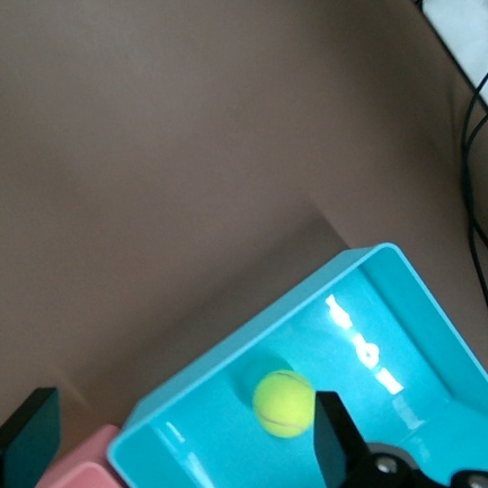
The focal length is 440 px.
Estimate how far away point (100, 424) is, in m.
0.481
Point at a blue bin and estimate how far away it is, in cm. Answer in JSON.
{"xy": [363, 329], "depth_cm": 49.3}
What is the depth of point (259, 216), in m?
0.481
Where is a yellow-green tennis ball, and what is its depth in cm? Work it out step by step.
Position in the image: (282, 395)
Edges: (283, 370), (283, 437)
Apparent size = 437 - 370 = 67 px
Real size: about 6.4 cm
Depth = focal length * real size / apparent size = 440 * 6.4 / 67 = 42.0 cm
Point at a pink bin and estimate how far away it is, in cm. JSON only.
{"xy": [79, 482], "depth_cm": 38.9}
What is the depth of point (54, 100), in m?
0.463
